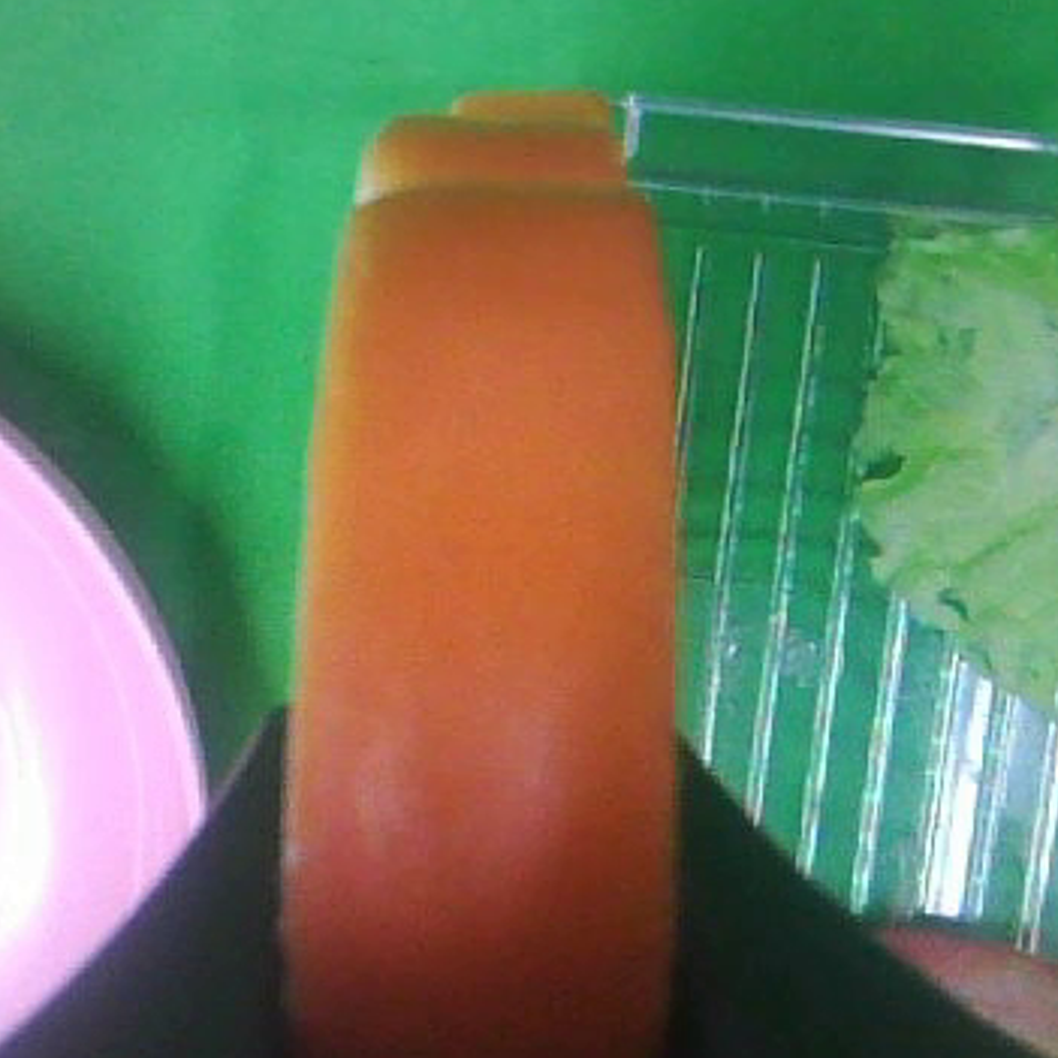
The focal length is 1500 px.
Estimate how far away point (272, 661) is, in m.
0.298
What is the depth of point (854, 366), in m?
0.288
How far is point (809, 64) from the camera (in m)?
0.283
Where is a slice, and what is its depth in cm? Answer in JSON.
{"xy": [477, 914], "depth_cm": 7.4}
